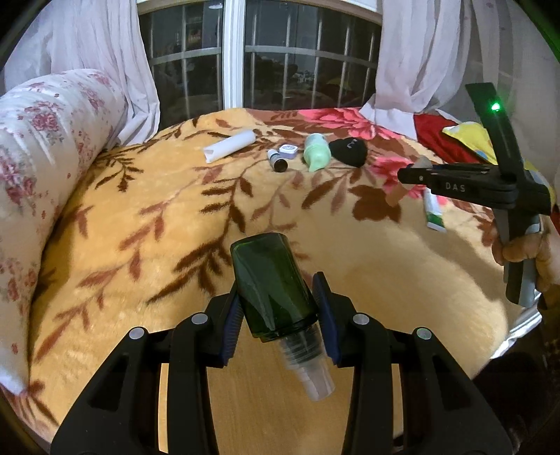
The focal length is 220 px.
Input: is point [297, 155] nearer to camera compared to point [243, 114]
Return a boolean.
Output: true
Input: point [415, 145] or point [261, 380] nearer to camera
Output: point [261, 380]
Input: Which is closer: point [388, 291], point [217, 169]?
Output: point [388, 291]
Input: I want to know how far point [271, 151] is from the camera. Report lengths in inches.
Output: 14.6 inches
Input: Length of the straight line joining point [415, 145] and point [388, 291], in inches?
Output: 21.6 inches
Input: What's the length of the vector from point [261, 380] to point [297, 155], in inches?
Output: 15.0 inches
